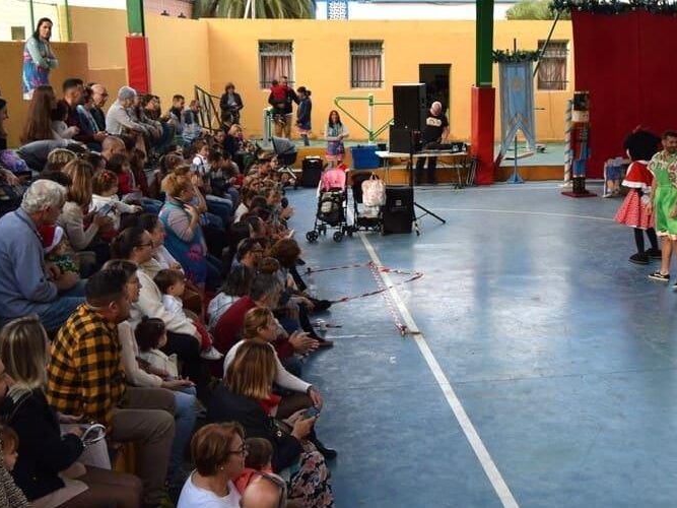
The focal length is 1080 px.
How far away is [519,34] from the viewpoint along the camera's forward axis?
97.5ft

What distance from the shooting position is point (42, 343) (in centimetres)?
479

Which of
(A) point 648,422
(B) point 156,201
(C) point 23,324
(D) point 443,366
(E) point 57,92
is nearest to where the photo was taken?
(C) point 23,324

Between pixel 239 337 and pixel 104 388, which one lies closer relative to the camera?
pixel 104 388

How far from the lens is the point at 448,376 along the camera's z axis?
827 centimetres

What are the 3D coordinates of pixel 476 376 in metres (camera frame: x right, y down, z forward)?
(1.06, 0.94, 8.26)

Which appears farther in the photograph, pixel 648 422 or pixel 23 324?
pixel 648 422

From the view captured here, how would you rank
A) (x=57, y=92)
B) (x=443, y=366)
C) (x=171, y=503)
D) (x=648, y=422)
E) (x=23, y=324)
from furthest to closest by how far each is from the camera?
1. (x=57, y=92)
2. (x=443, y=366)
3. (x=648, y=422)
4. (x=171, y=503)
5. (x=23, y=324)

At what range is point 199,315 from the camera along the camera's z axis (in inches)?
314

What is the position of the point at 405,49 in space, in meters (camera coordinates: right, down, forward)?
(1.86, -5.67, 29.99)

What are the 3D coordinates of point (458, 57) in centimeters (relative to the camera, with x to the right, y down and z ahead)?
(334, -549, 3009)

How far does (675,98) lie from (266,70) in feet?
44.5

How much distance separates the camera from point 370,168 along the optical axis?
22.5m

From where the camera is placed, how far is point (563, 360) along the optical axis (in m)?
8.62

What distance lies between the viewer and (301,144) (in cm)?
2574

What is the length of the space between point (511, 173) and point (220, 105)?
7215mm

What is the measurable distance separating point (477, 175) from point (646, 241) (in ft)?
22.4

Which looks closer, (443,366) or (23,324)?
(23,324)

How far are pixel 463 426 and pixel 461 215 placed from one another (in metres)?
9.31

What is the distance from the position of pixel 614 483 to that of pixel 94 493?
298 cm

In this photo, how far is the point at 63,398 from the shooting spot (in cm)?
531

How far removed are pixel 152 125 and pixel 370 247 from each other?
3107 millimetres

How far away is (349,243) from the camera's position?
14.1 meters
